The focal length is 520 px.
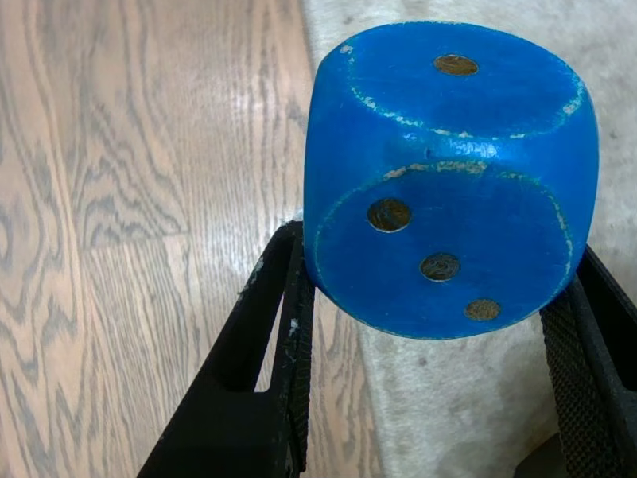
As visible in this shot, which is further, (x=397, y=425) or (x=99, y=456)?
(x=99, y=456)

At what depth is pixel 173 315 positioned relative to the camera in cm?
59.8

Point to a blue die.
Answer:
(449, 177)

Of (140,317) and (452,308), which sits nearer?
(452,308)

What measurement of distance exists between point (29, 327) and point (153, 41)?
0.350 m

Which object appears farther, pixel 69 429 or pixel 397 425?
pixel 69 429

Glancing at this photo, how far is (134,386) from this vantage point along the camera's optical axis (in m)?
0.609

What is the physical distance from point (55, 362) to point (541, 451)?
53.6 cm

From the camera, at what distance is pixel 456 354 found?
1.786 ft

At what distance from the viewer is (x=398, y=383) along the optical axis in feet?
1.819

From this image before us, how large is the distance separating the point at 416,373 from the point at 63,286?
15.98 inches

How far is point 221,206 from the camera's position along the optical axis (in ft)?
1.925

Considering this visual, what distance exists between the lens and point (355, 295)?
10.8 centimetres

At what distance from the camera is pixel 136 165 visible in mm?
598

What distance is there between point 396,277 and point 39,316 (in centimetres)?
62.3

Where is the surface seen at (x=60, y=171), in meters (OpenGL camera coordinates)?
(-0.282, 0.074, -0.610)

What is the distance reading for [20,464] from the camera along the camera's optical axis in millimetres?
633

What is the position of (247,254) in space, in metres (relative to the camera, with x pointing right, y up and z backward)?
(-0.076, -0.018, -0.582)
